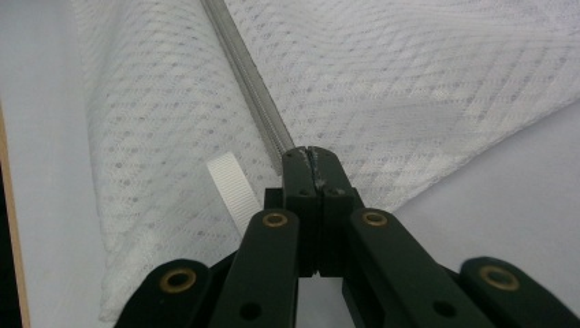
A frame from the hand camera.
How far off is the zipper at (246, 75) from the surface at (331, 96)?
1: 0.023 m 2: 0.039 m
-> 2: 0.039 m
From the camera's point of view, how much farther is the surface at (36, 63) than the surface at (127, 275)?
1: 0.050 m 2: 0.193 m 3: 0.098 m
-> 3: 0.098 m
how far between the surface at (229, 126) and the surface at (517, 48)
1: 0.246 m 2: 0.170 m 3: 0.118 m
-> 3: 0.118 m
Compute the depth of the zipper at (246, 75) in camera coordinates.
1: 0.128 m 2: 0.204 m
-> 1: 0.128 m
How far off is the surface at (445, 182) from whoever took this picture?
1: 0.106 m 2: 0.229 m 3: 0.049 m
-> 1: 0.106 m
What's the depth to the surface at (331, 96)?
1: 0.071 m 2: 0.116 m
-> 2: 0.116 m
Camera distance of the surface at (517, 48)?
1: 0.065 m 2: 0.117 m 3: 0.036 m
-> 2: 0.117 m
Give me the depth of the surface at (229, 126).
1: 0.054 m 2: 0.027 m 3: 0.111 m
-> 3: 0.111 m
